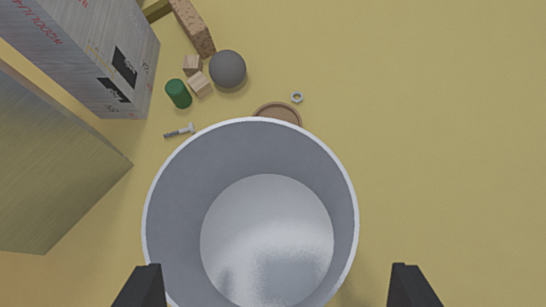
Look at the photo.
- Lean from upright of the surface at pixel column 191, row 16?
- about 90 deg
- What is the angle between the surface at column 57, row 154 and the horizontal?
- about 90 deg
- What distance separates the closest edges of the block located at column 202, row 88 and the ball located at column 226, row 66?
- about 0.3 cm
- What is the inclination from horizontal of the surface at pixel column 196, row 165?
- about 89 deg
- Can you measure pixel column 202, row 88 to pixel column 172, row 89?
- about 3.4 cm
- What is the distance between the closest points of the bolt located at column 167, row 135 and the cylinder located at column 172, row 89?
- about 2.3 cm
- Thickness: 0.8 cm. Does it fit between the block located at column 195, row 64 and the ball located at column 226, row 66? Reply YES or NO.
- YES
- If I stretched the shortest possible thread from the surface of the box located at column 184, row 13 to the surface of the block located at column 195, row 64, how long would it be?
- about 0.4 cm
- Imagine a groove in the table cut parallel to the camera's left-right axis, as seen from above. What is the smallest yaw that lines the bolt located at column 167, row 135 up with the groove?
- about 17 deg
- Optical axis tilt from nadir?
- about 21 deg
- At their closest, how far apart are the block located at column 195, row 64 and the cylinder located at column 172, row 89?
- about 2.2 cm
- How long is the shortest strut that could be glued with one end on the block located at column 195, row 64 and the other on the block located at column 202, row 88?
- about 0.5 cm
